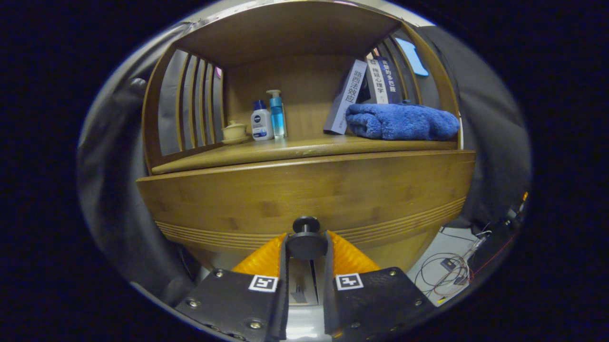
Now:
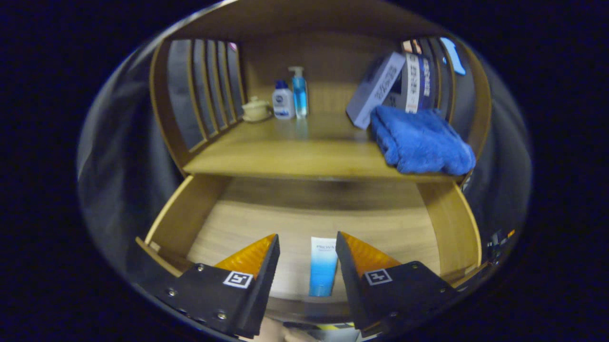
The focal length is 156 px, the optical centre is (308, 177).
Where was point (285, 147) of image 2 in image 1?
[260, 146]
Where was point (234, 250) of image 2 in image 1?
hidden
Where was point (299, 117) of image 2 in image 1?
[276, 137]
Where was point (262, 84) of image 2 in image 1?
[242, 110]
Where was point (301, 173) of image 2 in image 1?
[276, 150]
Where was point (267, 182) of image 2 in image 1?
hidden
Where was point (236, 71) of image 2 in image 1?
[219, 98]
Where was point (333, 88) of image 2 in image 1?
[308, 109]
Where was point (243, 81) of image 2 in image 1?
[224, 108]
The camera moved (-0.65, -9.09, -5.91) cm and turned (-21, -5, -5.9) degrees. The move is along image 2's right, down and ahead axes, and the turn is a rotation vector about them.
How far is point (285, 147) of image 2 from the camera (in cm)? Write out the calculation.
Same point in image 1: (260, 146)
Lens distortion: too large to triangulate
Depth ≈ 27.3 cm
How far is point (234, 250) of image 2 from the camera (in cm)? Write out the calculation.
Same point in image 1: hidden, so can't triangulate
Depth ≈ 22.4 cm
